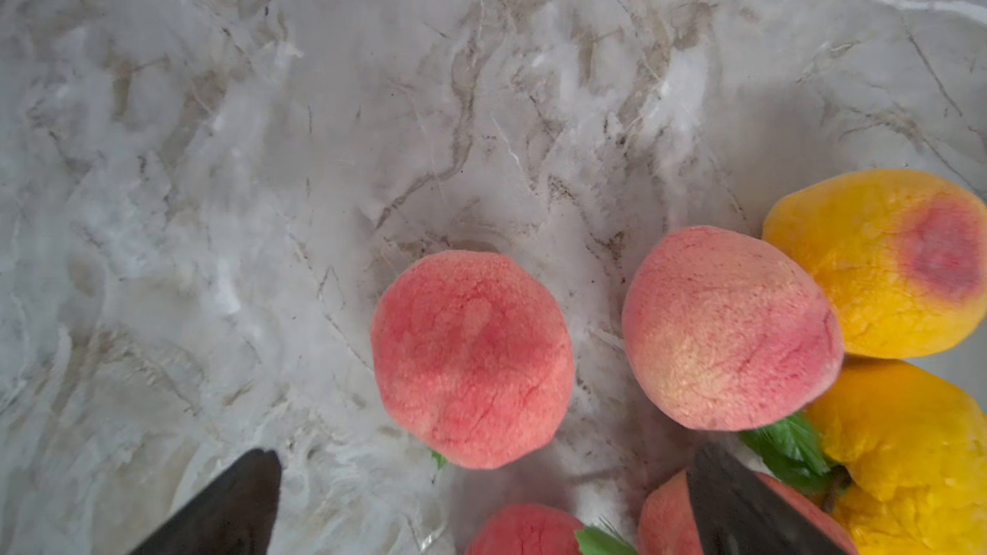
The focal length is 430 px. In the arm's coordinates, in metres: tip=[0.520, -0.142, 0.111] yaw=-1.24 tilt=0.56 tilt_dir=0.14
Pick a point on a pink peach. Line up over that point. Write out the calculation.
Pink peach: at (473, 360)
Where the gripper would land: (471, 417)
Offset right in the picture ≈ 0.000 m
Offset up in the picture ≈ 0.016 m
Picture right, in the arm's axes = (cos(yaw), sin(yaw)) = (cos(-1.24), sin(-1.24)) = (0.325, -0.946)
Picture up, in the arm's axes = (-sin(yaw), cos(yaw)) = (0.946, 0.325)
Move = offset right * picture right + offset up * picture up = 0.000 * (0.325, -0.946) + 0.016 * (0.946, 0.325) = (0.015, 0.005) m
New position = tip + move = (0.520, -0.142) + (0.015, 0.005) = (0.535, -0.137) m
Distance to move = sqrt(0.015^2 + 0.005^2) = 0.016 m
Already lined up (within 0.02 m)? 0.016 < 0.02, so yes
